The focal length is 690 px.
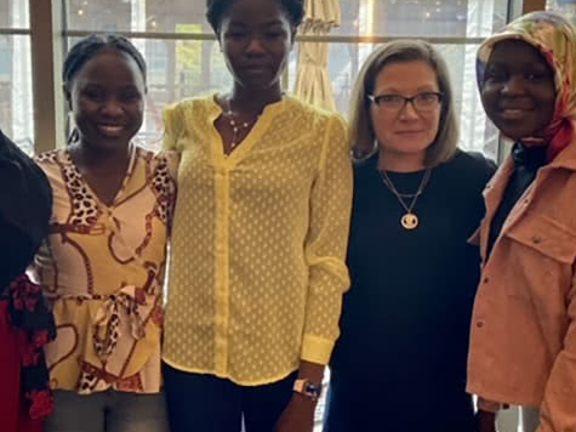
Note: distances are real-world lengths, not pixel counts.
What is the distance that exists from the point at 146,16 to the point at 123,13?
2.9 inches

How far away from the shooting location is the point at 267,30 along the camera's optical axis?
1.40 m

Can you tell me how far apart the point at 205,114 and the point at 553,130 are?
696mm

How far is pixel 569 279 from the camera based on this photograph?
4.02 ft

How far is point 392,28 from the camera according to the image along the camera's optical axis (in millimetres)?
2056

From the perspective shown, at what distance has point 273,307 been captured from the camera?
4.60ft

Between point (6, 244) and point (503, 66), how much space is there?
3.12 feet

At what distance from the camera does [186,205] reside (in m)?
1.42

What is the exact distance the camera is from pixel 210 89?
2.08 m

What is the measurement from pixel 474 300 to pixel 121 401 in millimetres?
740

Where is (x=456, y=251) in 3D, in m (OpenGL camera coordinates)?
(0.35, -0.07, -1.44)

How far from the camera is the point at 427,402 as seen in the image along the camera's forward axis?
1456 mm

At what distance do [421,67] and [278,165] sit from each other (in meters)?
0.36

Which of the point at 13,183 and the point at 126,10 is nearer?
the point at 13,183

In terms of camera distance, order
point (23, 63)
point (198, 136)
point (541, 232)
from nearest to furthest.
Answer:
1. point (541, 232)
2. point (198, 136)
3. point (23, 63)

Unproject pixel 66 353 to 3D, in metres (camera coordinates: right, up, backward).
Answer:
(-0.44, -0.28, -1.37)

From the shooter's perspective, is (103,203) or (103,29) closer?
(103,203)

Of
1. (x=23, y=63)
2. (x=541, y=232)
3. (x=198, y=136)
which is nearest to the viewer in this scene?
(x=541, y=232)

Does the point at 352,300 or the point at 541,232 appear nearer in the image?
the point at 541,232

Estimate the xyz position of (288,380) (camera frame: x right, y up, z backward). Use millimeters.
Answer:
(-1, -338, -1427)

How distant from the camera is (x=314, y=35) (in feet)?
6.41

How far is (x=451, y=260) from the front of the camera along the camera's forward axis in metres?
1.44

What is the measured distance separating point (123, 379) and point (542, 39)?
3.33 feet
